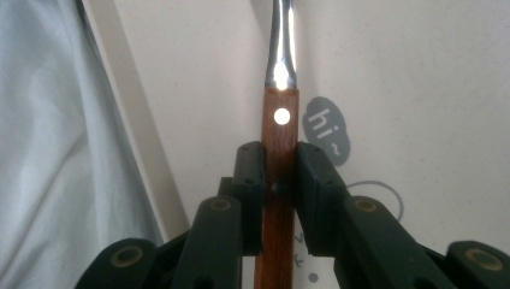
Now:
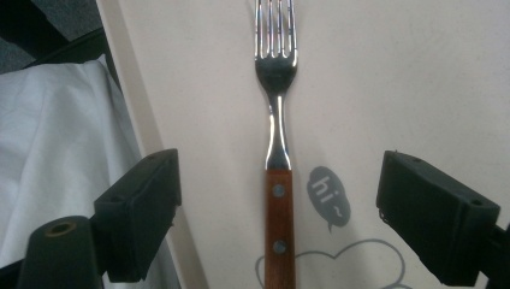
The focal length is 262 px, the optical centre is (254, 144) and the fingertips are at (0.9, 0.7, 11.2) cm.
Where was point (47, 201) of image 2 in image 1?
[12, 132]
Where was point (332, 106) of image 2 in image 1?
[341, 23]
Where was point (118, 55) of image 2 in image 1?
out of view
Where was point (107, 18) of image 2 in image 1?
out of view
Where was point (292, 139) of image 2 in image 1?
[296, 57]
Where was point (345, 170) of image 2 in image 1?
[349, 103]
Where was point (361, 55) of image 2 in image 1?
out of view
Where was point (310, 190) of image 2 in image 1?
[306, 124]
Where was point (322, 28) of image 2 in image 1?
out of view
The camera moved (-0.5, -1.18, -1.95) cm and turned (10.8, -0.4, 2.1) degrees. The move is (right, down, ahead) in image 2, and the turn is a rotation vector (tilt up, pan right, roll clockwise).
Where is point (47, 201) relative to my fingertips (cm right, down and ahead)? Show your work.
Same point in image 1: (12, 132)
Lens distortion: small
Without the rotation = (12, 132) rotated by (-10.8, 0.4, -2.1) degrees = (13, 191)
Disparity in x = 13 - 47 = -34 px
Pixels from centre = 13 - 254 = -241 px
Depth = (focal length * move right - pixels from centre * move ahead) / disparity = (262 * (-0.5) - (-241) * (-1.95)) / (-34) = (-131 - 469.95) / (-34) = -600.95 / (-34) = 17.7 cm
Right of the camera = (x - centre x) * depth / focal length = (47 - 254) * 17.7 / 262 = -14.0 cm
Down from the camera = (y - centre y) * depth / focal length = (201 - 144) * 17.7 / 262 = 3.9 cm
From the fingertips = (right, down, depth) - fingertips = (-14.0, 3.9, 17.7) - (0.9, 0.7, 11.2) = (-14.9, 3.2, 6.5) cm
If I closed now, would that point be between the fingertips? no
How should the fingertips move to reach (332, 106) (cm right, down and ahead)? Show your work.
Same point in image 1: (341, 23)
Lens distortion: small
Without the rotation = (341, 23) rotated by (-10.8, 0.4, -2.1) degrees = (334, 76)
Disparity in y = 76 - 106 = -30 px
Pixels from centre = 76 - 144 = -68 px
Depth = (focal length * move down - pixels from centre * move ahead) / disparity = (262 * (-1.18) - (-68) * (-1.95)) / (-30) = (-309.16 - 132.6) / (-30) = -441.76 / (-30) = 14.7 cm
Right of the camera = (x - centre x) * depth / focal length = (332 - 254) * 14.7 / 262 = 4.4 cm
Down from the camera = (y - centre y) * depth / focal length = (106 - 144) * 14.7 / 262 = -2.1 cm
From the fingertips = (right, down, depth) - fingertips = (4.4, -2.1, 14.7) - (0.9, 0.7, 11.2) = (3.5, -2.8, 3.5) cm
If I closed now, would that point be between the fingertips? no
